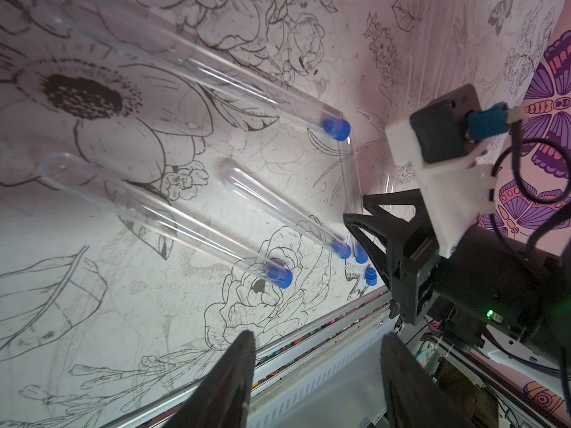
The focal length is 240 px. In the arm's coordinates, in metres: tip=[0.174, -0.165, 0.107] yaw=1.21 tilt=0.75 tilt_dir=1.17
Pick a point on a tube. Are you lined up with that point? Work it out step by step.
Tube: pixel (61, 170)
Where the gripper would land, going straight down: (219, 237)
Gap right in the picture ≈ -0.054 m
Gap up in the picture ≈ 0.056 m
Picture right, in the arm's axes = (cos(yaw), sin(yaw)) = (cos(1.21), sin(1.21)) = (0.353, 0.936)
Picture up, in the arm's axes = (-sin(yaw), cos(yaw)) = (-0.936, 0.353)
Move = gap right × picture right + gap up × picture up = -0.054 × (0.353, 0.936) + 0.056 × (-0.936, 0.353) = (-0.071, -0.031) m
Goal = tip + move = (0.174, -0.165) + (-0.071, -0.031) = (0.103, -0.196) m
Length of the move = √((-0.071)² + (-0.031)²) = 0.077 m
Lined up (within 0.02 m)? 0.077 ≥ 0.02, so no
